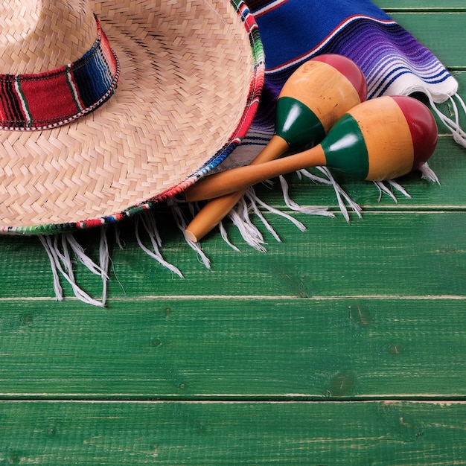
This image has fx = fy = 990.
camera to the maraca @ x=348, y=147 distance pls
(Unit: inches) Reply in plain English.
=> Around 36.6 in.
Q: distance between the point at x=255, y=391 and the maraca @ x=348, y=147 (inches)? Reply in plain English.
=> That's roughly 9.8 in.
Find the distance between the point at x=336, y=77 and the maraca wooden handle @ x=251, y=174. (Unit: inches) Reply in plain English.
=> Looks like 5.3 in.
If you stretched a string from the point at x=126, y=283 straight to the point at x=391, y=157, how long would it be (inches)? Reply in plain English.
=> Approximately 10.8 in.
What's the depth of the point at x=255, y=391 in this frame (inches)? Reply in plain English.
=> It's 33.3 in away.
Where along the depth axis is the maraca wooden handle @ x=251, y=174, counting from the camera (inches)? Reply in plain English.
=> I'd estimate 36.5 in.
What's the distance from my viewpoint to the point at x=126, y=283 (inches)? Reply in plain English.
=> The point at x=126, y=283 sits about 35.7 in away.
